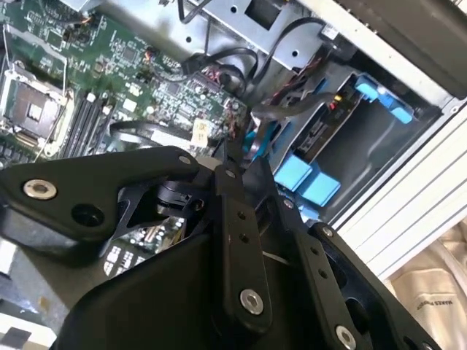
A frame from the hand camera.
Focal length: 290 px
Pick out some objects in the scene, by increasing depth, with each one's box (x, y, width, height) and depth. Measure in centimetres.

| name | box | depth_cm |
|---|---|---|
| black cable | [251, 18, 75, 67] | 21.7 |
| black cable | [182, 47, 77, 35] | 29.7 |
| black cable | [213, 65, 34, 31] | 31.6 |
| green motherboard | [0, 0, 247, 159] | 31.7 |
| black memory slot | [90, 110, 24, 45] | 35.1 |
| black memory slot | [84, 114, 17, 38] | 35.2 |
| beige fabric bag | [388, 219, 79, 131] | 61.0 |

